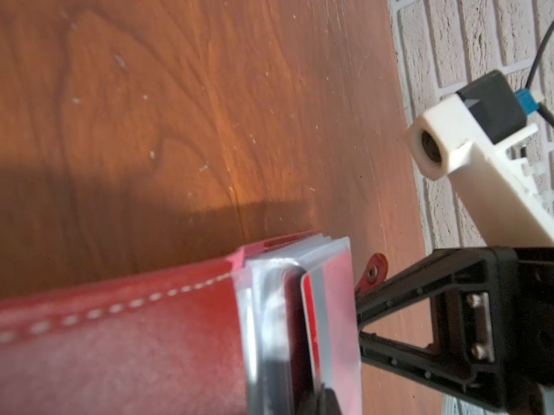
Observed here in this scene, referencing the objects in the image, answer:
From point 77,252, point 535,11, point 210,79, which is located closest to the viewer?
point 77,252

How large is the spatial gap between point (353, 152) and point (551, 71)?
0.409m

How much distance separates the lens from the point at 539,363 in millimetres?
103

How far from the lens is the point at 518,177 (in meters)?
0.134

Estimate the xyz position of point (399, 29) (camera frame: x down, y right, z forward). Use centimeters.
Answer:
(-28.6, 21.5, 51.6)

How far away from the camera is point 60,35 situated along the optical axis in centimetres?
7.9

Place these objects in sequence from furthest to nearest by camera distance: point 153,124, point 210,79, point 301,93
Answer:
point 301,93 > point 210,79 > point 153,124

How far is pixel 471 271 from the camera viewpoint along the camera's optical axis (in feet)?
0.408

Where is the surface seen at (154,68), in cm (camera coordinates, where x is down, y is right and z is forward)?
(-3.8, -3.5, 9.8)

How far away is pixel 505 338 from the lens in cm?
11.5

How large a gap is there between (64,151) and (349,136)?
19.4 cm

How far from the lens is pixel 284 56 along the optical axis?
16.6 cm

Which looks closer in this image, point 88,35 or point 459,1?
point 88,35

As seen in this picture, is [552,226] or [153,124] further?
[552,226]

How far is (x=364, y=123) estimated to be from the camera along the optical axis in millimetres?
274

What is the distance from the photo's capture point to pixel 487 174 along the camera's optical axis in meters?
0.138

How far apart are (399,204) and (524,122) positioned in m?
0.229

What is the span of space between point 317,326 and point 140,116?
0.078 meters

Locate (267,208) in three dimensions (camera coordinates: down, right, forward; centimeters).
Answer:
(0.1, -0.3, 13.1)

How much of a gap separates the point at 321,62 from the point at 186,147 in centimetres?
14.3

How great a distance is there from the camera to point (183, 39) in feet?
0.359

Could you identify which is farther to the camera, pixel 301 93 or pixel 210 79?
pixel 301 93
